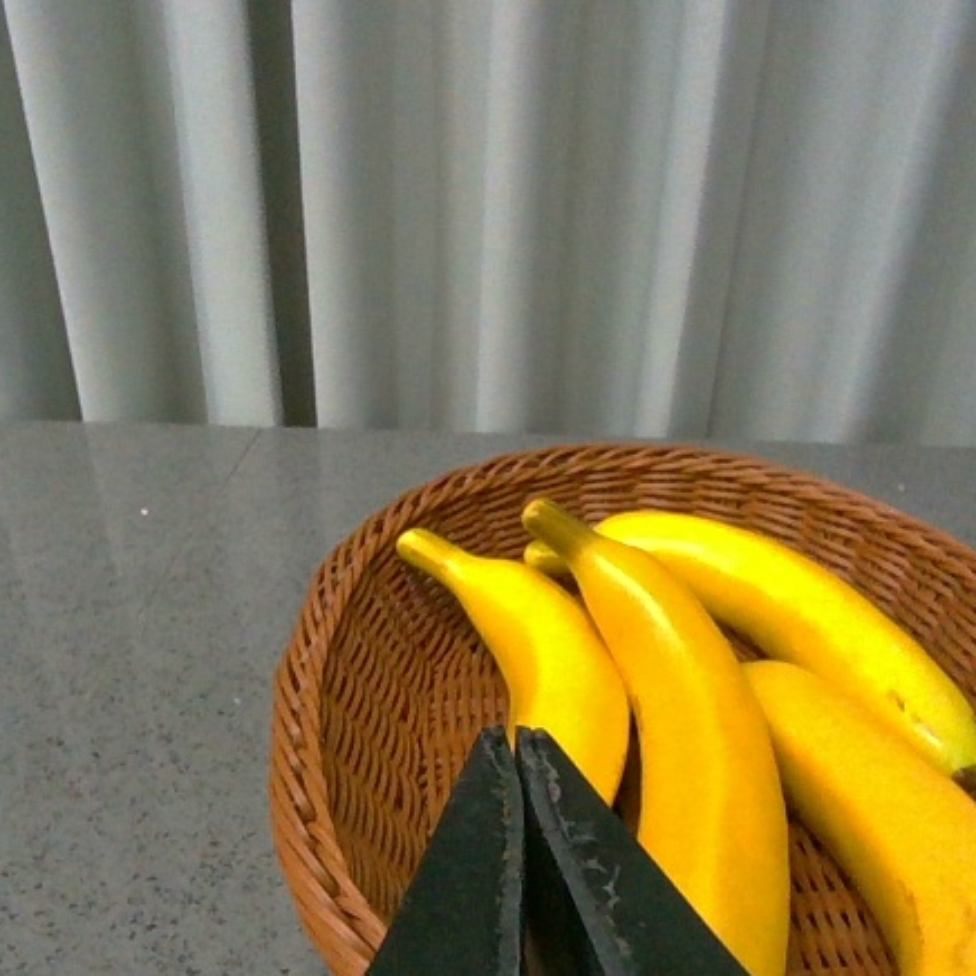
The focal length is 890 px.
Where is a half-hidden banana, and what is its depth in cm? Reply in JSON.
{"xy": [565, 681], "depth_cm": 29.6}
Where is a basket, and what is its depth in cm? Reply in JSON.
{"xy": [390, 683], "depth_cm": 33.5}
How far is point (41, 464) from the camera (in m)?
0.58
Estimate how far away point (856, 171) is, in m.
0.55
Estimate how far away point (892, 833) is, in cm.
24.6
